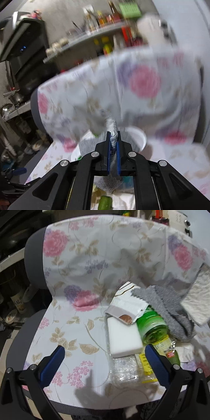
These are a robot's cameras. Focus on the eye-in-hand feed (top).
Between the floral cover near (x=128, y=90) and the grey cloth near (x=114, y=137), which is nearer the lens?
It's the grey cloth.
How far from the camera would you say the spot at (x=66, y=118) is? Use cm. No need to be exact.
About 41 cm.
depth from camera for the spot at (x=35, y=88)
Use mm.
I'd estimate 797 mm.
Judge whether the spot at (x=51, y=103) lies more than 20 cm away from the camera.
Yep
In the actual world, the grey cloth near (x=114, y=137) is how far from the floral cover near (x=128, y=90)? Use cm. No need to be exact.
24 cm
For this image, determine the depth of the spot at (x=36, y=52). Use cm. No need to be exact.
About 79 cm from the camera.
